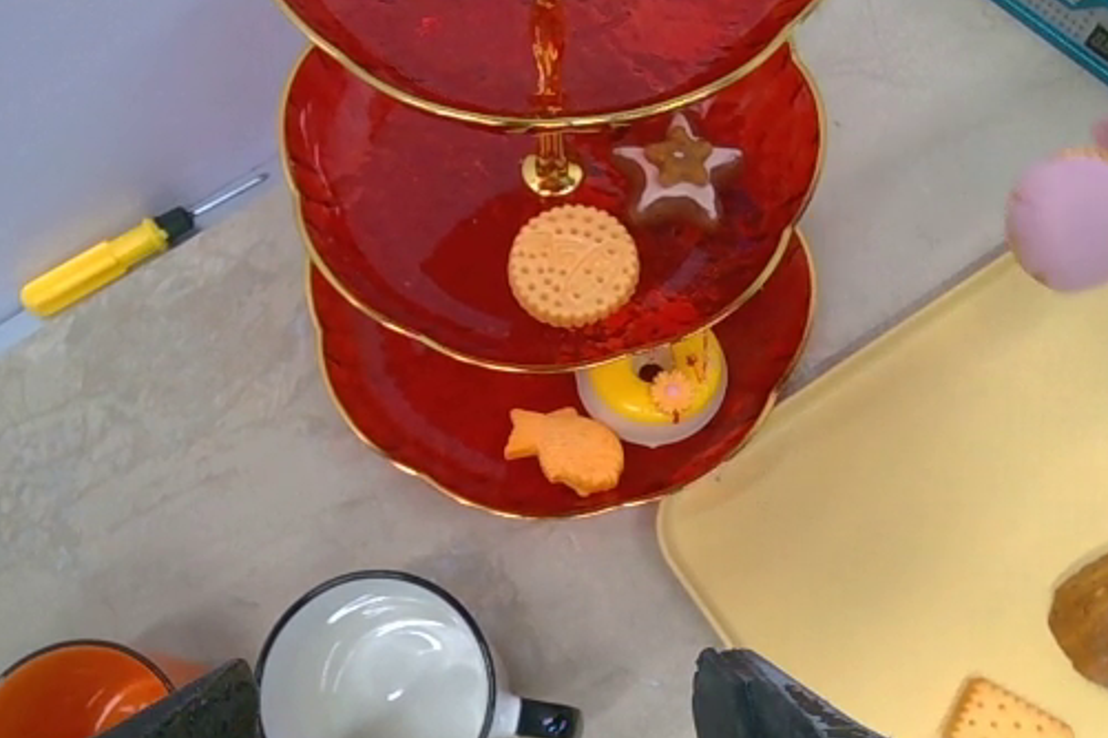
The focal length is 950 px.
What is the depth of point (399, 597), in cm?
36.8
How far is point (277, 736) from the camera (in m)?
0.345
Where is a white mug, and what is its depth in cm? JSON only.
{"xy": [385, 701], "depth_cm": 43.2}
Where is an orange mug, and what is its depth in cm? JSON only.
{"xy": [80, 683], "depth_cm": 38.1}
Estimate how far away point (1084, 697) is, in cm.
41.6
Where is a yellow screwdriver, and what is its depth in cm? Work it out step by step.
Position in the image: (100, 264)
Edges: (25, 307), (262, 174)
Span in the image = √((262 - 25)² + (307 - 174)²) = 272 px
Physical span ≈ 14.3 cm
Distance from the camera = focal length × physical span / span in the image = 950 × 14.3 / 272 = 49.9 cm
